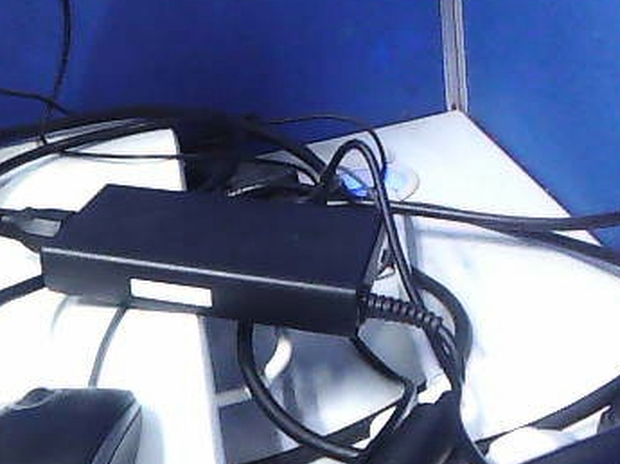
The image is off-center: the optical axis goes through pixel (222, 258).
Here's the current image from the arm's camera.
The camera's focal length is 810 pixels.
Report the vector from the camera to the black Logitech mouse as three numbers in mm, with axes x forward, y right, z up.
=> (224, -44, -50)
